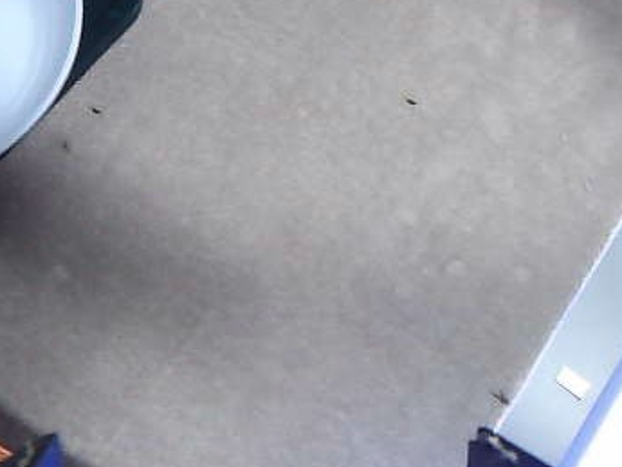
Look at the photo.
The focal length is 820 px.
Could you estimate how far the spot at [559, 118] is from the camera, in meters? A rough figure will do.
Approximately 0.46 m.
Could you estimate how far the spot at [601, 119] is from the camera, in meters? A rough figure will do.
Approximately 0.47 m.
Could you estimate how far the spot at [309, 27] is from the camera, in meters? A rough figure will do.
Approximately 0.46 m.
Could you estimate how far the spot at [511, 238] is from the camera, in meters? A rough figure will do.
Approximately 0.43 m.
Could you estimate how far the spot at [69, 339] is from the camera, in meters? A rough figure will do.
Approximately 0.38 m.
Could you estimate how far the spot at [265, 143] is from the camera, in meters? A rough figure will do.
Approximately 0.43 m.
